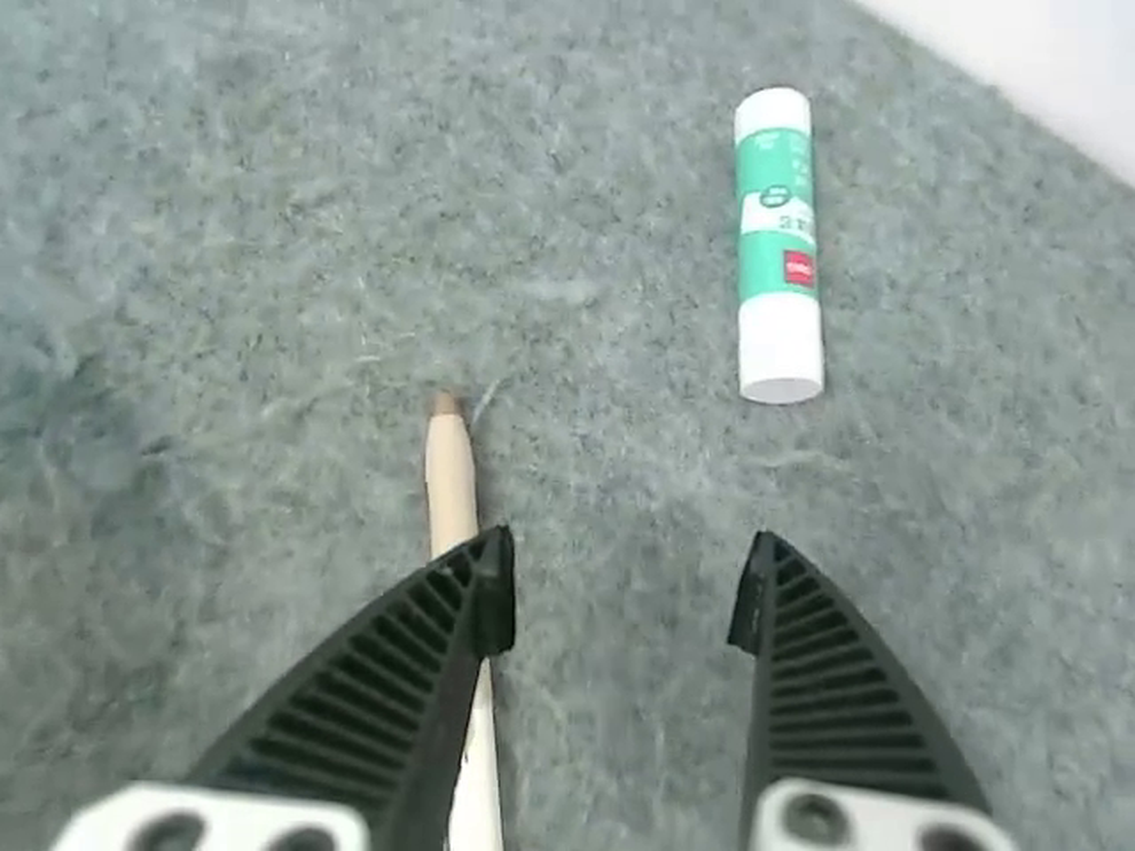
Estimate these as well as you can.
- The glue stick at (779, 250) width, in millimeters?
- Approx. 20 mm.
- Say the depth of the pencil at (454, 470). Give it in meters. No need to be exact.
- Approx. 0.18 m.
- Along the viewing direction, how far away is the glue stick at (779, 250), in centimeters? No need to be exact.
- Approx. 20 cm.
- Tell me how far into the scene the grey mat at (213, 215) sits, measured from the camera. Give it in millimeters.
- Approx. 201 mm.
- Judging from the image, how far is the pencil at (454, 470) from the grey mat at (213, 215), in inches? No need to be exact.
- Approx. 4 in.
